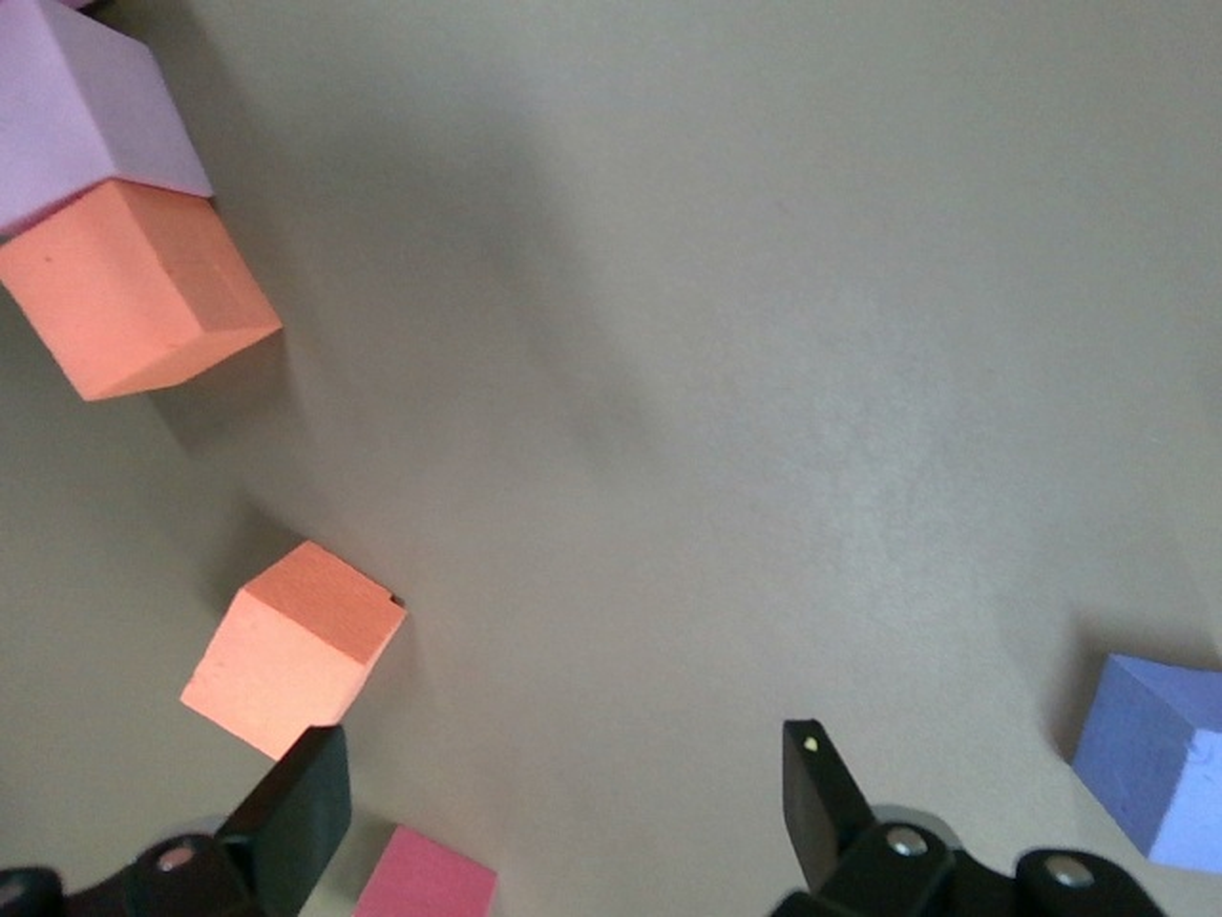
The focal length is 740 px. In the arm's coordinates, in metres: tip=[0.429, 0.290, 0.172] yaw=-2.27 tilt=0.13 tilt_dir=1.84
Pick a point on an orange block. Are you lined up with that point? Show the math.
Orange block: at (134, 281)
Spot straight below the gripper: (615, 508)
Gap right in the picture ~ -0.171 m
Gap up in the picture ~ 0.101 m
Picture right, in the arm's axes = (cos(yaw), sin(yaw)) = (cos(-2.27), sin(-2.27)) = (-0.644, -0.765)
Picture up, in the arm's axes = (-sin(yaw), cos(yaw)) = (0.765, -0.644)
Move = gap right * picture right + gap up * picture up = -0.171 * (-0.644, -0.765) + 0.101 * (0.765, -0.644) = (0.187, 0.066) m
Target = tip + move = (0.429, 0.290) + (0.187, 0.066) = (0.616, 0.356) m
Length of the move = sqrt(0.187**2 + 0.066**2) = 0.198 m
Lined up (within 0.02 m)? 0.198 >= 0.02, so no
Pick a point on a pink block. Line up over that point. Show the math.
Pink block: at (422, 879)
Spot straight below the gripper: (615, 508)
Gap right in the picture ~ -0.094 m
Gap up in the picture ~ -0.181 m
Picture right, in the arm's axes = (cos(yaw), sin(yaw)) = (cos(-2.27), sin(-2.27)) = (-0.644, -0.765)
Picture up, in the arm's axes = (-sin(yaw), cos(yaw)) = (0.765, -0.644)
Move = gap right * picture right + gap up * picture up = -0.094 * (-0.644, -0.765) + (-0.181) * (0.765, -0.644) = (-0.078, 0.188) m
Target = tip + move = (0.429, 0.290) + (-0.078, 0.188) = (0.351, 0.478) m
Length of the move = sqrt((-0.078)**2 + 0.188**2) = 0.204 m
Lined up already (within 0.02 m)? 0.204 >= 0.02, so no
